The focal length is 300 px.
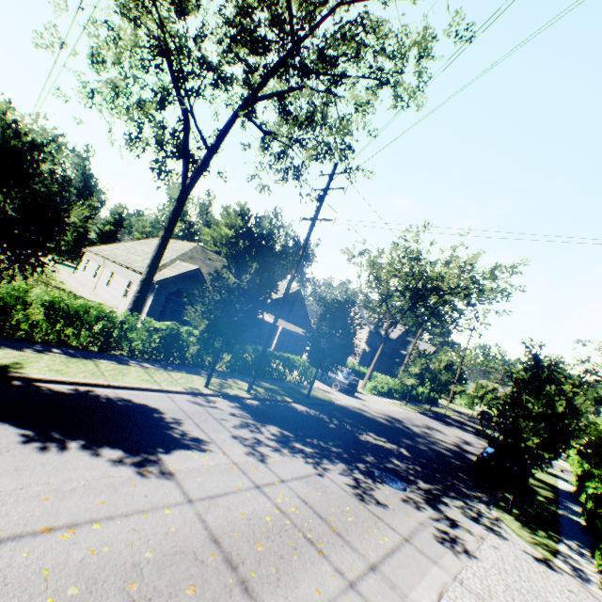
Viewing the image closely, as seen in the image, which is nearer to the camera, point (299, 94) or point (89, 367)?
point (89, 367)

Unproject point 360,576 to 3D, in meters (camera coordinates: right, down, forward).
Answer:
(1.08, 4.98, 5.45)

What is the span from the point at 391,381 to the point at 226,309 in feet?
117

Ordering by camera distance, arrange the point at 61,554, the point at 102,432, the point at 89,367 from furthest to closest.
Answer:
the point at 89,367, the point at 102,432, the point at 61,554

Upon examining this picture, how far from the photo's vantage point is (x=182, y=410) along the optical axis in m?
9.66

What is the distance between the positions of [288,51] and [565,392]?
1854cm

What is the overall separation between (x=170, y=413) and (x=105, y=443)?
8.81ft

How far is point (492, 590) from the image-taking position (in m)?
6.43

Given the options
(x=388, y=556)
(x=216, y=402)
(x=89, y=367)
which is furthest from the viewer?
(x=216, y=402)

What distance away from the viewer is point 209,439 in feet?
27.6

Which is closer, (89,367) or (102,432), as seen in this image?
(102,432)

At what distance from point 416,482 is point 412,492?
1.23 metres

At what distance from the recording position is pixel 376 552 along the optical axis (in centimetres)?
628

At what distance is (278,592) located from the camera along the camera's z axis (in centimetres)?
450

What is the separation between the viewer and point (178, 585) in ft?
13.3

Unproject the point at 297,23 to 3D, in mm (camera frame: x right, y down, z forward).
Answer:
(-147, -12345, 13414)

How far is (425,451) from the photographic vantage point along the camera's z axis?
16.2 metres

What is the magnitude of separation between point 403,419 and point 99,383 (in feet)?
69.7

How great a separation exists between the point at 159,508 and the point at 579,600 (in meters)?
10.1

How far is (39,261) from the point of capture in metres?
7.73

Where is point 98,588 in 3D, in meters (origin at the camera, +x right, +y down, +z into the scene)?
(-2.46, 3.49, 3.65)

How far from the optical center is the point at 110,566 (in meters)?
3.96

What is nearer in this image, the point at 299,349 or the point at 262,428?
the point at 262,428
